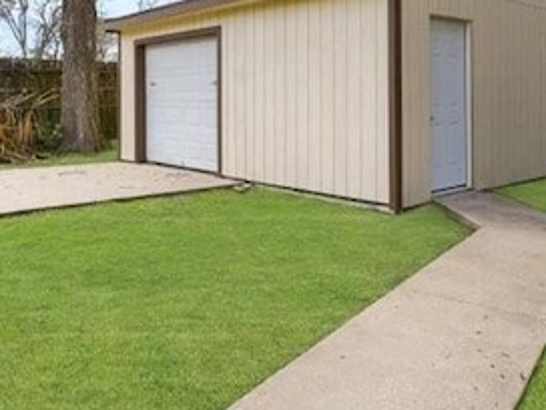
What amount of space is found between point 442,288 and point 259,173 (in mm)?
3997

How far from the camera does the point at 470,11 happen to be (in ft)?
23.9

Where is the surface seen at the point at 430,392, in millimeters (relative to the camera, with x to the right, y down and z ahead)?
(619, 720, 2902)

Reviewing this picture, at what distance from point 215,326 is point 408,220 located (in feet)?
9.96

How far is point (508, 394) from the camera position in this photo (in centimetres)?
285

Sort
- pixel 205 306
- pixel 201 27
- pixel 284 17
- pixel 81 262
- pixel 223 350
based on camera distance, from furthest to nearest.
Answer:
pixel 201 27 > pixel 284 17 > pixel 81 262 > pixel 205 306 > pixel 223 350

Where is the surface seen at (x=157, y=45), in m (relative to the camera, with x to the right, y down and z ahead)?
(-1.66, -2.29, 9.78)

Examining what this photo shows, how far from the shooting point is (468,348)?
334cm

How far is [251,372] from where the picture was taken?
3019 millimetres

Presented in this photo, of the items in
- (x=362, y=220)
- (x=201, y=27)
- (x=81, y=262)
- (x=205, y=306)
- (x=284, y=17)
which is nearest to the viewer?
(x=205, y=306)

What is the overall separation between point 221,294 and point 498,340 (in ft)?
4.86

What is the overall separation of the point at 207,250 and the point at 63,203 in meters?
2.31

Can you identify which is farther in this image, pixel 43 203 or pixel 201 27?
pixel 201 27

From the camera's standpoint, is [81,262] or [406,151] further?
[406,151]

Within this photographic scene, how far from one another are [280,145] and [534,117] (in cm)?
343

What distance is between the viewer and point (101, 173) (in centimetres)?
895

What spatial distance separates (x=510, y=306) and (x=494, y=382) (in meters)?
1.04

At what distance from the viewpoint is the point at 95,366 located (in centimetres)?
305

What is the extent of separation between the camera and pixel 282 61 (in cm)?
742

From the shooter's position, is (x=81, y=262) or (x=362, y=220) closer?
(x=81, y=262)

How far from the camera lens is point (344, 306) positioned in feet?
12.7

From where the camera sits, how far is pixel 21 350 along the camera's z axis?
3.22 meters

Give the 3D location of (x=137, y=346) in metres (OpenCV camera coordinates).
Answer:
(-0.61, 0.62, 3.27)
